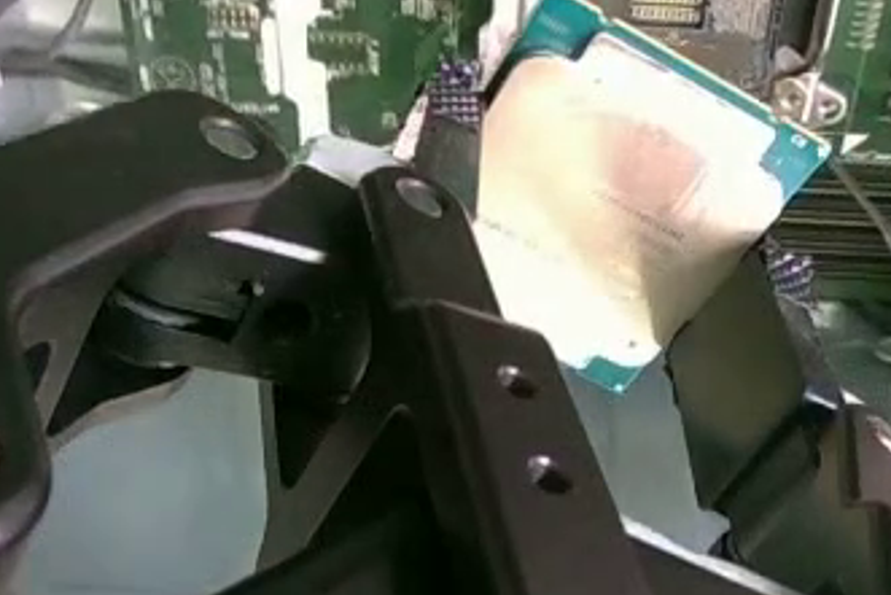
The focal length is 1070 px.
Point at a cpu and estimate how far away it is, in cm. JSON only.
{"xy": [642, 179], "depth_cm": 14.4}
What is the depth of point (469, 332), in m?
0.090
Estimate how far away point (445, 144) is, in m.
0.130
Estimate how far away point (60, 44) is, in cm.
30.3
